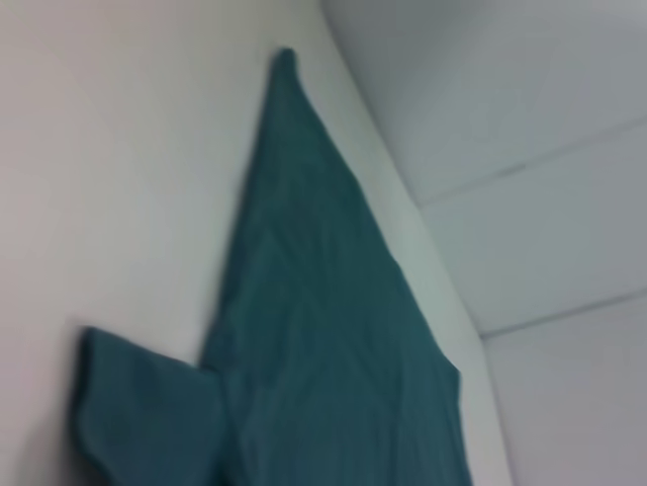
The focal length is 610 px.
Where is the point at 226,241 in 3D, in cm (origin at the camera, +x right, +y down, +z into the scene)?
(-5.6, -0.4, 38.1)

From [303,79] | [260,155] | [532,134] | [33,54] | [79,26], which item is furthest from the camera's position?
[532,134]

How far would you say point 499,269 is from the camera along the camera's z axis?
1.189 m

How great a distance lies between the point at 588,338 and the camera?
3.954ft

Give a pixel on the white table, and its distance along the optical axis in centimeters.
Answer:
[111, 182], 29.2 centimeters

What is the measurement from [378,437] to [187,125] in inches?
11.65

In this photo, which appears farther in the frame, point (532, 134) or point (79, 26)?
point (532, 134)

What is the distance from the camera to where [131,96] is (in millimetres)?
336

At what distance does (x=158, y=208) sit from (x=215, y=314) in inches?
2.59

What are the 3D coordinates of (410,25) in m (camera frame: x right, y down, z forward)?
(0.136, -0.320, 0.896)

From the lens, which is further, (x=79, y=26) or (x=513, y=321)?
(x=513, y=321)

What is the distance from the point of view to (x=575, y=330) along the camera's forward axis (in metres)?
1.228

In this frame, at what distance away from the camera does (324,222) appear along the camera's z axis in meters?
0.572

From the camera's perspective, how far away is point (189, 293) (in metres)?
0.321

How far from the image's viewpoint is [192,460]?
0.893 ft

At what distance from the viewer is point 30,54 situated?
0.270m

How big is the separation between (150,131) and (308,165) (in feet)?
0.828

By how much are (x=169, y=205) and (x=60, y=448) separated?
151mm
